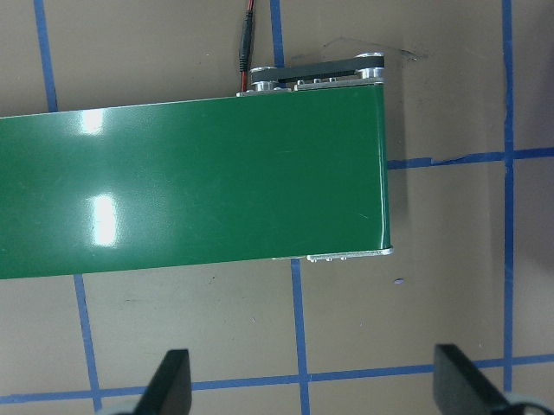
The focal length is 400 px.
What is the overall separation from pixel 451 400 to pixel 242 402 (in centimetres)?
39.4

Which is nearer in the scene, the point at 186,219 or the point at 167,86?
the point at 186,219

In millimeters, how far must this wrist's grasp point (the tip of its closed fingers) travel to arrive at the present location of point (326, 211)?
215

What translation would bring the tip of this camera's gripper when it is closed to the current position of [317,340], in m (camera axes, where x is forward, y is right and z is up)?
(0.301, 0.029, -0.096)

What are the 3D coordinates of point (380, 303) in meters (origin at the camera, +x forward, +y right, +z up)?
(0.454, 0.111, -0.112)

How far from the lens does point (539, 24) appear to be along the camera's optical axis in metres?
0.41

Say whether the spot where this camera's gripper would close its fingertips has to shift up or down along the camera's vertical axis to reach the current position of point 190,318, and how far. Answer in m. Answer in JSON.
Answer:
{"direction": "down", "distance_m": 0.070}

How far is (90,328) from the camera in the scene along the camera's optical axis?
458 mm

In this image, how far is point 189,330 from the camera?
459mm

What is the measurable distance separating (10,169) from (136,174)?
0.11m

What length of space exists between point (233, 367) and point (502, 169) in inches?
14.74

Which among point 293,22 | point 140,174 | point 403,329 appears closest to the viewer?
point 140,174

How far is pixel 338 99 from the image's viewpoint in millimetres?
352

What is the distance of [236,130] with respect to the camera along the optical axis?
13.97 inches

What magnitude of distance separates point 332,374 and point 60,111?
1.381 ft

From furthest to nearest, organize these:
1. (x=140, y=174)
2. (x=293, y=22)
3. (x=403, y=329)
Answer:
(x=403, y=329) → (x=293, y=22) → (x=140, y=174)

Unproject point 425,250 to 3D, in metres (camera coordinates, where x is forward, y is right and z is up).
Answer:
(0.445, 0.159, -0.051)

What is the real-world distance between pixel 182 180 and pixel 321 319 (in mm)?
226

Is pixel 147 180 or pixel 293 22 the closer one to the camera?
pixel 147 180

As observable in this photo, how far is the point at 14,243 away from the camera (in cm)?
36.7

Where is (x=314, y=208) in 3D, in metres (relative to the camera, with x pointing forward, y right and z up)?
(0.365, 0.030, -0.004)

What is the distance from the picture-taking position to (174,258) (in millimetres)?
370

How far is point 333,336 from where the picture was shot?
0.46 metres

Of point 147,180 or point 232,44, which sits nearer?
point 147,180

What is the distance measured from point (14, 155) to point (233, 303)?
261 mm

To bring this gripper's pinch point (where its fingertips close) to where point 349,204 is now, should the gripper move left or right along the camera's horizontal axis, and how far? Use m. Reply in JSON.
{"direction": "right", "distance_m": 0.050}

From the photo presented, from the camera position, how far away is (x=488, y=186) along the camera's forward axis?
0.43 metres
